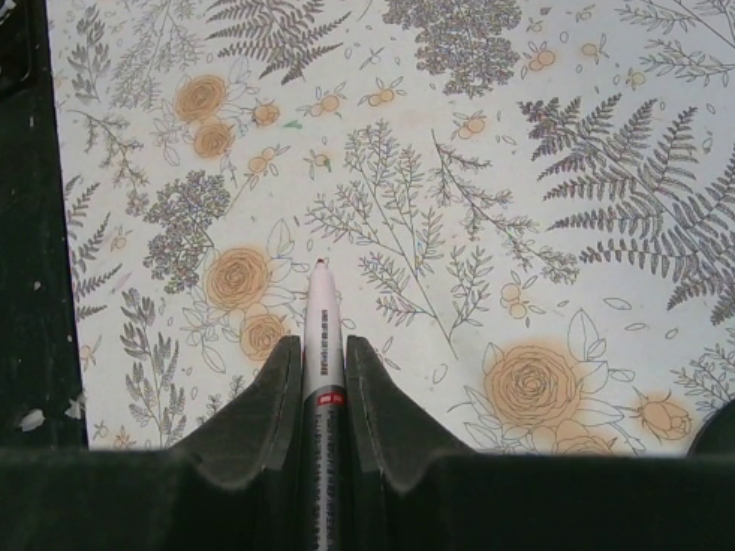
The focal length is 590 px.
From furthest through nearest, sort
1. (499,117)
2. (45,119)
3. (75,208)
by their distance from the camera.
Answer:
(45,119)
(75,208)
(499,117)

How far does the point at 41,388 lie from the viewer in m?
0.34

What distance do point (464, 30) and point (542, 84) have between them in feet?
0.22

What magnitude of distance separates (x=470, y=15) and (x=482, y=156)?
107mm

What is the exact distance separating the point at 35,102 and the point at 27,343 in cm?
20.9

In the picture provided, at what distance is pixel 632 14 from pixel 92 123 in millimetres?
367

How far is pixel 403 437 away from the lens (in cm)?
8.3

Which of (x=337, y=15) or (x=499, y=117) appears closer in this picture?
(x=499, y=117)

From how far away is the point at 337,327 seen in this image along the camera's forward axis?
0.15 metres

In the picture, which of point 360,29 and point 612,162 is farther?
point 360,29

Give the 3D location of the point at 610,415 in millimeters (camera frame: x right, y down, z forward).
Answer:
(108, 63, 269)

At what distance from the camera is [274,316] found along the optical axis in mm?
325

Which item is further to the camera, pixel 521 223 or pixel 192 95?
pixel 192 95

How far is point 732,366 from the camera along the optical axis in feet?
0.87

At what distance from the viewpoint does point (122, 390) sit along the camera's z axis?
32.8cm

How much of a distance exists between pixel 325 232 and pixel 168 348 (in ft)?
0.37

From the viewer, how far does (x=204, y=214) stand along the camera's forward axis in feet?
1.19

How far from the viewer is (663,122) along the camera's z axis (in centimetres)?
31.9

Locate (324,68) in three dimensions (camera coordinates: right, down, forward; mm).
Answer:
(-29, -138, 389)

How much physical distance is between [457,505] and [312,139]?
0.35 metres

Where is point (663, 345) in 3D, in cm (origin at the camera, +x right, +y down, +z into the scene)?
(13.5, 3.2, 27.6)

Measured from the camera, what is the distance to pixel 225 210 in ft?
1.19

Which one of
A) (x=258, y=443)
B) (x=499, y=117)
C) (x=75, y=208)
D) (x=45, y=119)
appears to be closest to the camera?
(x=258, y=443)
